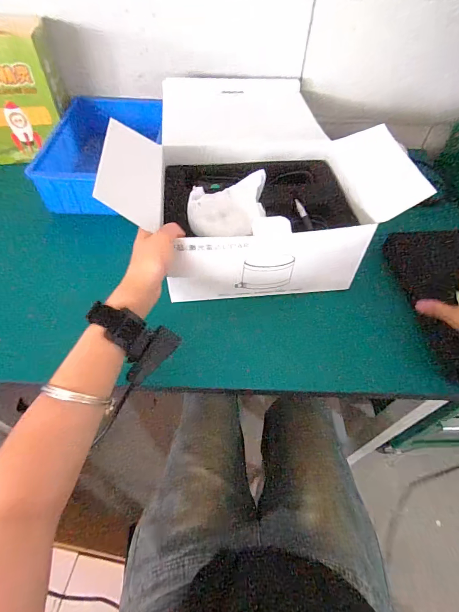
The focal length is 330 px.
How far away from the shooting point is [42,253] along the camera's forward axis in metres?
0.78

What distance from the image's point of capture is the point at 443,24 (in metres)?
0.60

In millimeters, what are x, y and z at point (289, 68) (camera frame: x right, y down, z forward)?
(117, -467, 654)

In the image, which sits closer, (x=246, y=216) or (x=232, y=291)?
(x=246, y=216)

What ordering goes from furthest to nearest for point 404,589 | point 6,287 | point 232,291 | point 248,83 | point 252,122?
1. point 404,589
2. point 6,287
3. point 248,83
4. point 252,122
5. point 232,291

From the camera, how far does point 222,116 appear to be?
58.5 centimetres

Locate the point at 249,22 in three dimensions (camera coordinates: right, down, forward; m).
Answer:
(0.037, -0.522, 0.612)

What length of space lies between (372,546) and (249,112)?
73.5 cm

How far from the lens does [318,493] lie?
19.79 inches

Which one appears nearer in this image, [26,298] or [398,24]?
[398,24]

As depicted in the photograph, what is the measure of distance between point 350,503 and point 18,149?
2.848ft

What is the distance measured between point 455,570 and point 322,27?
4.400ft

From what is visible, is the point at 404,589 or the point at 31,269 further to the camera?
the point at 404,589

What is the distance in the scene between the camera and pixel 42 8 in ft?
1.91

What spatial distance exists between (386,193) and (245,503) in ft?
1.58

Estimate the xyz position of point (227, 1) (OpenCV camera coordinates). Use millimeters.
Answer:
(-3, -542, 591)

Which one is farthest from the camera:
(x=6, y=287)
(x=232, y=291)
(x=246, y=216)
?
(x=6, y=287)

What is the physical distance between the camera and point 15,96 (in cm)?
57.9

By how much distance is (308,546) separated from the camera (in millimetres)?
461

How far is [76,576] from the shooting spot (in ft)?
2.32

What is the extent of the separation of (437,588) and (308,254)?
1.06 metres

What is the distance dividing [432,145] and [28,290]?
38.41 inches

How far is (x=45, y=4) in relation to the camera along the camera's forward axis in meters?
0.58
